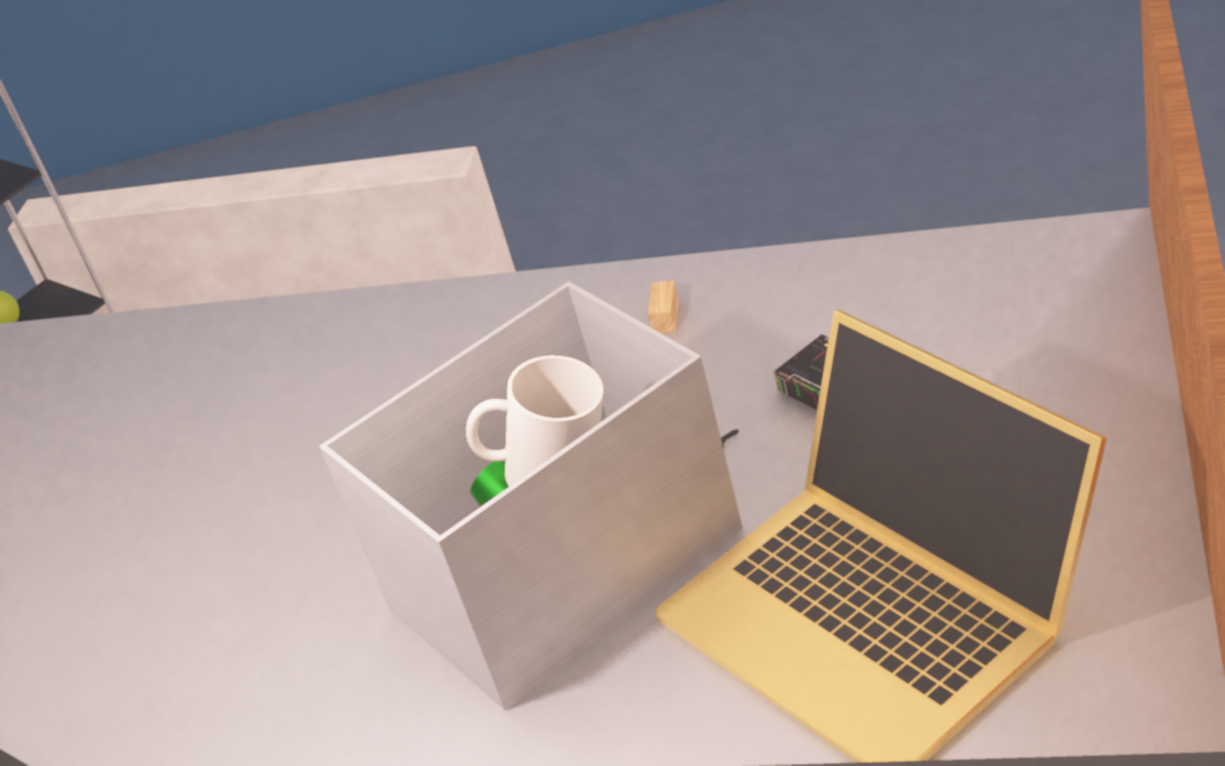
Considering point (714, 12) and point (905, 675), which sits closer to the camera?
point (905, 675)

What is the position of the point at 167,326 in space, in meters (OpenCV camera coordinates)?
(-0.565, -0.071, 2.273)

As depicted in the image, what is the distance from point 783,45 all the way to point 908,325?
85.32 inches

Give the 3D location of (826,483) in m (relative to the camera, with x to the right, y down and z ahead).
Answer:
(0.208, 0.097, 1.739)

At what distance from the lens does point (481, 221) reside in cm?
286.8

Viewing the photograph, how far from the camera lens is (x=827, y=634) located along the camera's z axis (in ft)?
5.29

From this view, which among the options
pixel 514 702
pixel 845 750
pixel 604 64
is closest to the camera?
pixel 845 750

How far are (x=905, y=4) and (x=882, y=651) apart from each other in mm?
2704

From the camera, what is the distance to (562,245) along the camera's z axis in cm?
357.4

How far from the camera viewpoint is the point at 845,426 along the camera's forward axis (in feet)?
5.59

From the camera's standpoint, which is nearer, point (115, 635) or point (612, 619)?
point (612, 619)

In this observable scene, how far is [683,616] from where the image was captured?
1.67 meters

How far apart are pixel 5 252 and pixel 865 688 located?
118.96 inches

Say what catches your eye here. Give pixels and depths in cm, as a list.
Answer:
- block [663, 306]: 202.0 cm

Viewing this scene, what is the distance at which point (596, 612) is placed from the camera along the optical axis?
1670 mm

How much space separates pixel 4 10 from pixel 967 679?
10.399 feet

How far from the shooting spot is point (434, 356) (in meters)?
2.10

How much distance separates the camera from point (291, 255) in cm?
295.8
